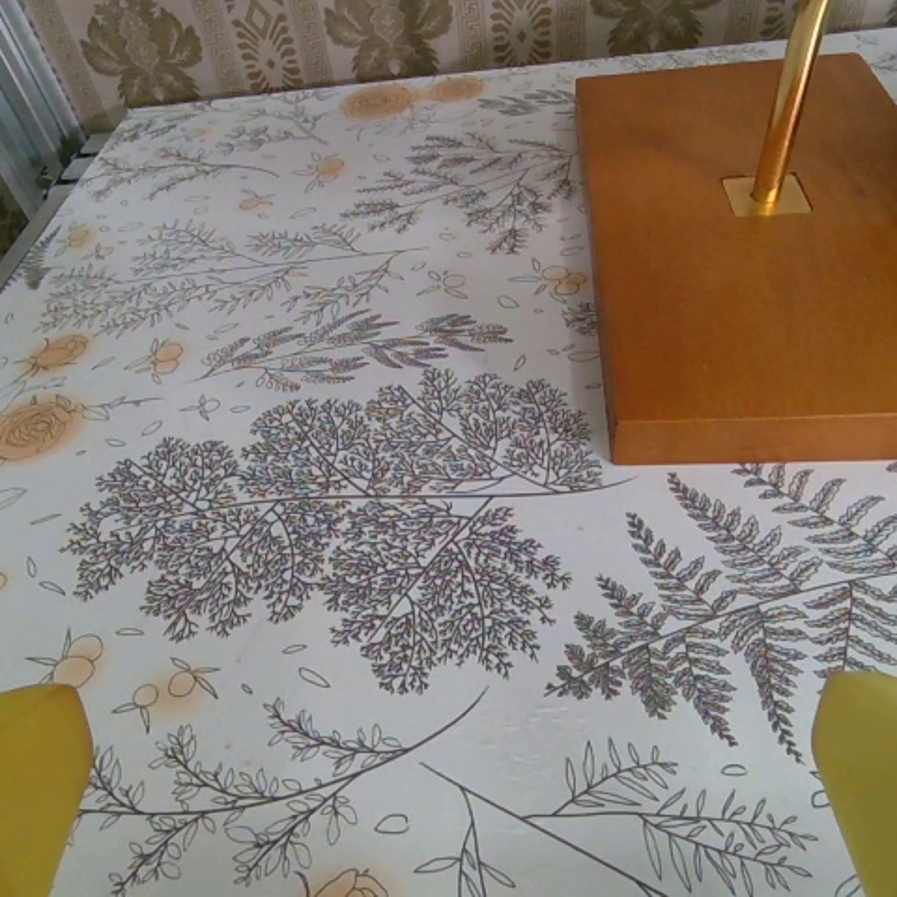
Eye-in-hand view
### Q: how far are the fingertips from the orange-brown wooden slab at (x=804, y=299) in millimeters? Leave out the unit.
179

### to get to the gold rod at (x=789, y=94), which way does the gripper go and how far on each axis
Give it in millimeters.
106 to the right, 73 up and 178 forward

